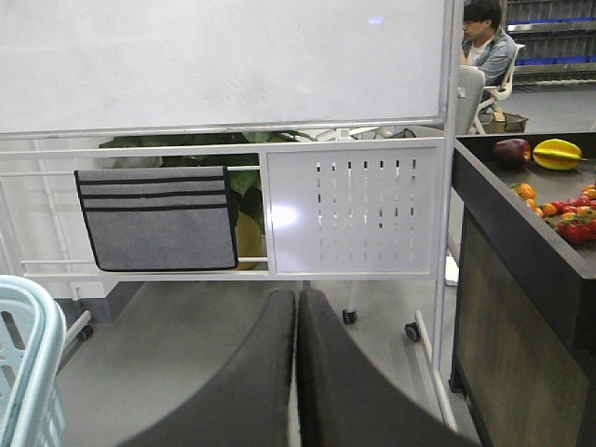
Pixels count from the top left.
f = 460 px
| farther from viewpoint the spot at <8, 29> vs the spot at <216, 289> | the spot at <216, 289> |
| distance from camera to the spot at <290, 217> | 1198 mm |
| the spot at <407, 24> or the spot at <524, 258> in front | the spot at <524, 258> |
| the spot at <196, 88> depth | 1102 mm |
